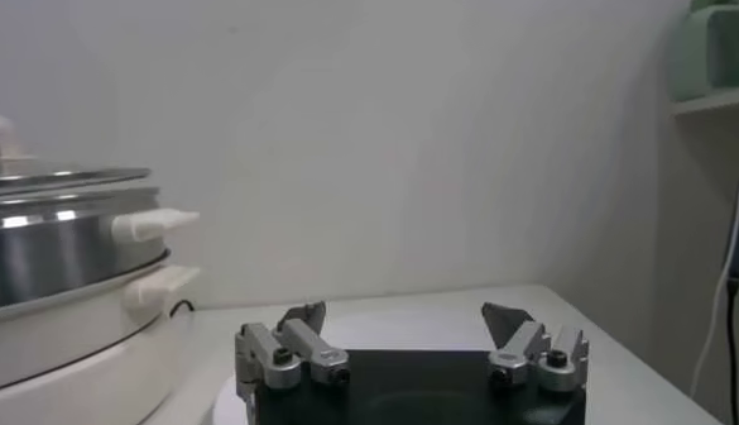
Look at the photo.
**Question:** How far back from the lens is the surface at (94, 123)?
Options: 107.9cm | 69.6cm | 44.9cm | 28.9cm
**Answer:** 69.6cm

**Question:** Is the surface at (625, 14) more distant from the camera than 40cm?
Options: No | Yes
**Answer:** Yes

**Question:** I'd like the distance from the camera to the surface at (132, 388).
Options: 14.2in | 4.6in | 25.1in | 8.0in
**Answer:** 14.2in

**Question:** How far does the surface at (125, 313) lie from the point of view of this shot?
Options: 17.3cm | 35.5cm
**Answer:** 35.5cm

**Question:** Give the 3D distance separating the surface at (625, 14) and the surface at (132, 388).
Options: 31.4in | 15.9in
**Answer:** 31.4in

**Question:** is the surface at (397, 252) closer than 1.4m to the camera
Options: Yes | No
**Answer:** Yes

